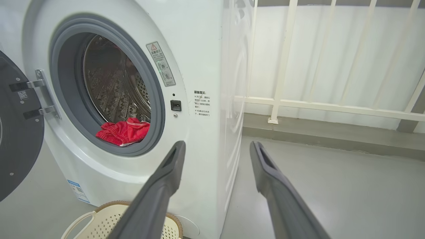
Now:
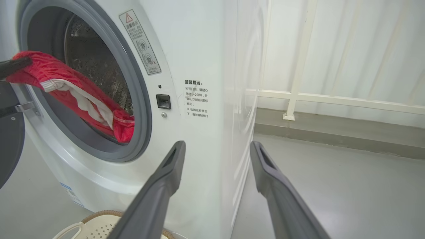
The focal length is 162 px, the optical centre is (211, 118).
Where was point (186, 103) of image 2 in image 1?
[194, 106]
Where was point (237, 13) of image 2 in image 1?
[229, 48]
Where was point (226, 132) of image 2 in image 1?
[221, 127]
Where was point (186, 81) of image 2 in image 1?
[195, 91]
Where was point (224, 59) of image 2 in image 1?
[221, 78]
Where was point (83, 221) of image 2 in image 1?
[96, 210]
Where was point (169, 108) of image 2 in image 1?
[180, 110]
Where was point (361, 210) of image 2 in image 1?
[333, 198]
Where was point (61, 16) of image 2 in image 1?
[86, 38]
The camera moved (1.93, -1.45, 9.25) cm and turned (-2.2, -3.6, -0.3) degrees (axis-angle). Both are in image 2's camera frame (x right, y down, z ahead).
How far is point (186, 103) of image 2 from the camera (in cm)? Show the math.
In image 1: (194, 106)
Lens distortion: small
Without the rotation = (194, 106) rotated by (2.2, 3.6, 0.3) degrees = (204, 100)
Parallax in x = 204 − 186 = 18 px
Pixels from centre = 204 − 211 = -7 px
Depth = (focal length × move right − pixels from centre × move ahead) ÷ parallax = (162 × 1.93 − (-7) × 9.25) ÷ 18 = (312.66 − (-64.75)) ÷ 18 = 377.41 ÷ 18 = 21.0 cm
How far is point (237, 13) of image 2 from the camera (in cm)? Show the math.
In image 1: (229, 48)
Lens distortion: small
Without the rotation = (229, 48) rotated by (2.2, 3.6, 0.3) degrees = (240, 40)
Parallax in y = 40 − 13 = 27 px
Pixels from centre = 40 − 118 = -78 px
Depth = (focal length × move down − pixels from centre × move ahead) ÷ parallax = (162 × (-1.45) − (-78) × 9.25) ÷ 27 = (-234.9 − (-721.5)) ÷ 27 = 486.6 ÷ 27 = 18.0 cm
